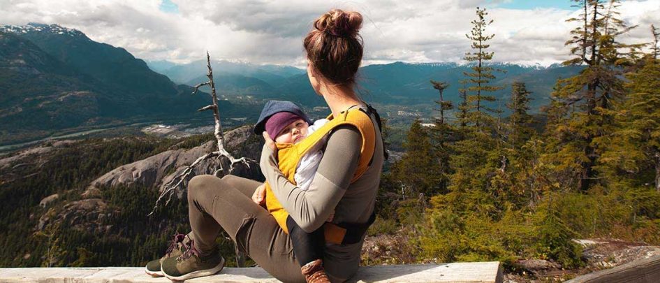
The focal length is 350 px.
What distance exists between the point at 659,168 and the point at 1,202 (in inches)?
4196

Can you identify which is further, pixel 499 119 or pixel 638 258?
pixel 499 119

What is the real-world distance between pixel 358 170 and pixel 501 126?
2598cm

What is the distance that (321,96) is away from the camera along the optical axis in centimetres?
217

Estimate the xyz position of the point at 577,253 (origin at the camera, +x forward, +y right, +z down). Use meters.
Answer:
(4.90, 3.46, 1.56)

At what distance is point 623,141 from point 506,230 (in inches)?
556

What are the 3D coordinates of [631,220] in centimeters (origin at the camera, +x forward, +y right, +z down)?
(908, 780, 204)

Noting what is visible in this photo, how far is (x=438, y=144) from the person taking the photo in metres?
27.6

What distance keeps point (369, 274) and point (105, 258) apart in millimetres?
76287

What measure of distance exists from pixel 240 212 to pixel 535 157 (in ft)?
54.9

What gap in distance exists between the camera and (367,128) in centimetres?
179

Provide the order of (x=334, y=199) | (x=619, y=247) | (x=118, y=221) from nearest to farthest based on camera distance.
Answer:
(x=334, y=199), (x=619, y=247), (x=118, y=221)

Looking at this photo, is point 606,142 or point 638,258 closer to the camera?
point 638,258

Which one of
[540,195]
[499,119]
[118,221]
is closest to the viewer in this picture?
[540,195]

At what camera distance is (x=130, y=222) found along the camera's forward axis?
70.6m

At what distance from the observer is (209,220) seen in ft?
8.45

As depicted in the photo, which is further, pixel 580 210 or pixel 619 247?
pixel 580 210

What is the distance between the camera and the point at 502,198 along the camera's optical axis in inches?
486

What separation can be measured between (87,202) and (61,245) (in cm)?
6975

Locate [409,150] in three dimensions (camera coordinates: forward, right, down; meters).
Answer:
(27.66, 6.27, 0.71)

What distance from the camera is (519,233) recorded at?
5.67 metres

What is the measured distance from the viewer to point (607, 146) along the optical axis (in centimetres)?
1684

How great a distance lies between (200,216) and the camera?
8.38 feet
